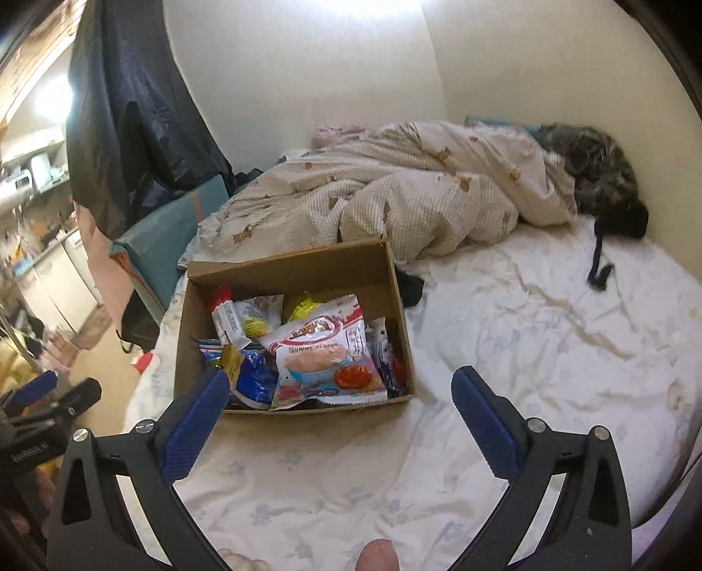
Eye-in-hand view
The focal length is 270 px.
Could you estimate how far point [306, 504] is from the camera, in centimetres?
22.3 cm

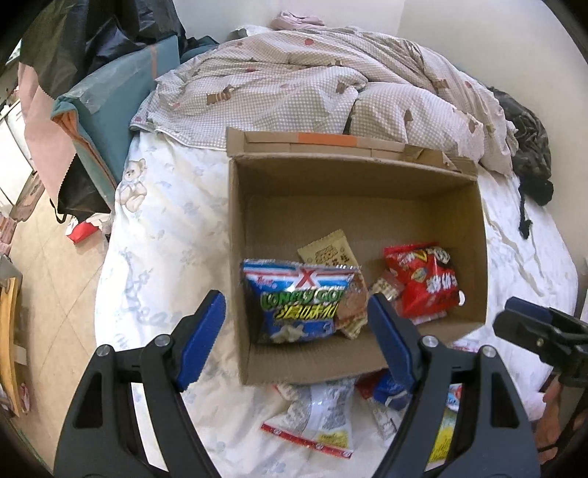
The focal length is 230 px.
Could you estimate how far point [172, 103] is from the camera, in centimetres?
45.4 cm

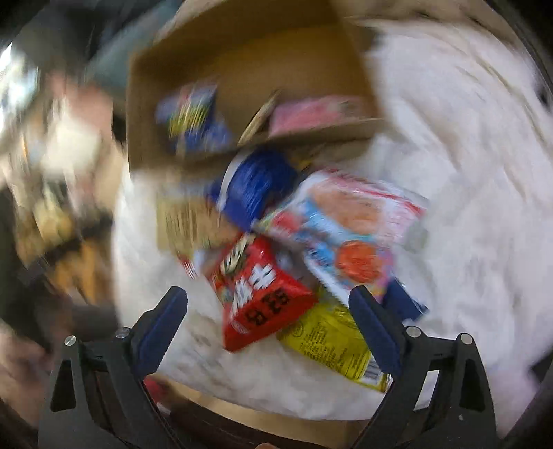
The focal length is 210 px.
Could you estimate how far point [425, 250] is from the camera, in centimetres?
15.1 cm

